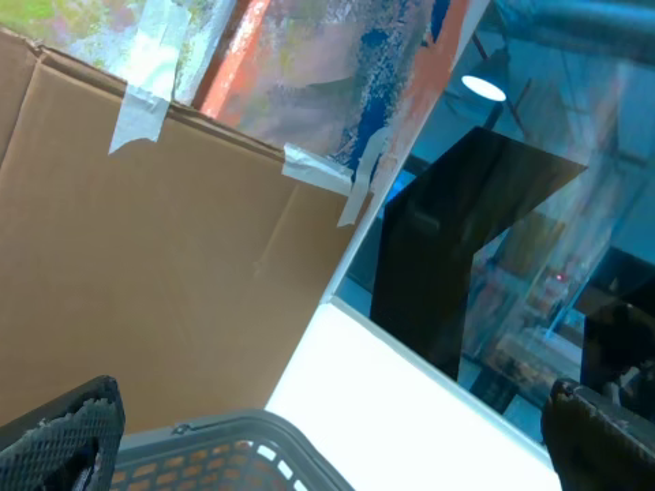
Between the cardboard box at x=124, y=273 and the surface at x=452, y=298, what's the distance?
54.6cm
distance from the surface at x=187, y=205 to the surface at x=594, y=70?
66.8cm
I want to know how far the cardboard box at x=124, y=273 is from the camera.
54.1cm
